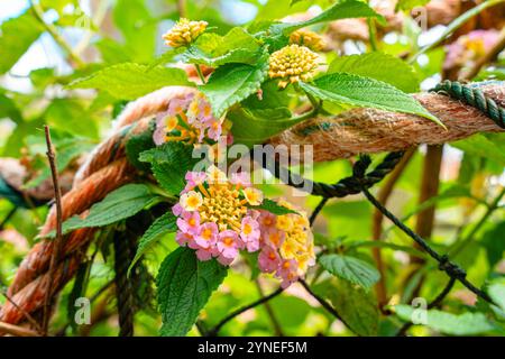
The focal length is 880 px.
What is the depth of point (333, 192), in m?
0.357
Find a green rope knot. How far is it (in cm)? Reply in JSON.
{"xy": [451, 268], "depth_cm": 35.2}
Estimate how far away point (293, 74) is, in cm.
30.4
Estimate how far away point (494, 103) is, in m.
0.311
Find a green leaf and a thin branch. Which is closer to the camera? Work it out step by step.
Green leaf: pixel (365, 94), depth ≈ 29.5 cm
Thin branch: pixel (58, 229), depth ≈ 33.8 cm
Depths: 29.5 < 33.8
Answer: green leaf
